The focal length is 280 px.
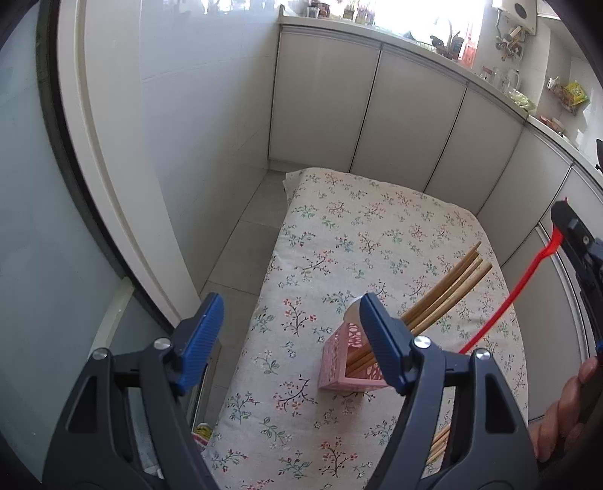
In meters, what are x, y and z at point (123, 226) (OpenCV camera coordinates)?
(-0.133, -0.009, 0.151)

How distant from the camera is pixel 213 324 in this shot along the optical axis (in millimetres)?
85

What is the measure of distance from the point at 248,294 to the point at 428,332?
0.51 m

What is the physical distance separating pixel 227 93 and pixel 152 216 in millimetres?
437

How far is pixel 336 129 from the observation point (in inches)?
34.45

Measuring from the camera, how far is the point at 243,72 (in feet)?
1.67

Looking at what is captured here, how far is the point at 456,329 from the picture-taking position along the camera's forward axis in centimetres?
31.0

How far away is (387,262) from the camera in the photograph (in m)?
0.40

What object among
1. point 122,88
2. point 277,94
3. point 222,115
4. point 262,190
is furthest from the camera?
point 262,190

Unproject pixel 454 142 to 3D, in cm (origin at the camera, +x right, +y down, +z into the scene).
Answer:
(70.9, -40.8, 75.7)

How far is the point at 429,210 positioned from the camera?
52.9 cm

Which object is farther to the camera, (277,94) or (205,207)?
(277,94)

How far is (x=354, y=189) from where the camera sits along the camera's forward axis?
1.791 feet

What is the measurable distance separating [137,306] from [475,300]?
56.9 cm

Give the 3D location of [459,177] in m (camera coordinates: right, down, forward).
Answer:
(0.795, -0.281, 0.857)

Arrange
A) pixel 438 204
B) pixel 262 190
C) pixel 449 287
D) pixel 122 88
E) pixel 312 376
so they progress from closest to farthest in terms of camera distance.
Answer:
1. pixel 122 88
2. pixel 449 287
3. pixel 312 376
4. pixel 438 204
5. pixel 262 190

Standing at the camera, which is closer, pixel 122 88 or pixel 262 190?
pixel 122 88

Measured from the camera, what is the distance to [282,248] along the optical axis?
0.40 m

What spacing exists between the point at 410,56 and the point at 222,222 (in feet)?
2.99

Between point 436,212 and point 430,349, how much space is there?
1.923 feet

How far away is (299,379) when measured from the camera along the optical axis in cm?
24.9

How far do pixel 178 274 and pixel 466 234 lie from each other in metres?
0.66

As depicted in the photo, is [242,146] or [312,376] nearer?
[312,376]
